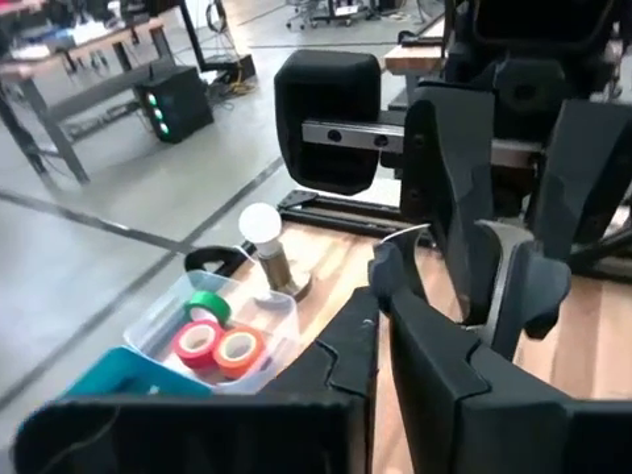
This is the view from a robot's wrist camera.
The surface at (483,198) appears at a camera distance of 0.13m.
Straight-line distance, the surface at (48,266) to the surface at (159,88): 1.62m.
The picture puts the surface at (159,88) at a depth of 3.40m.
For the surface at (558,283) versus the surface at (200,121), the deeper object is the surface at (200,121).
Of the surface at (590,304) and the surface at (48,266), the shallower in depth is the surface at (590,304).
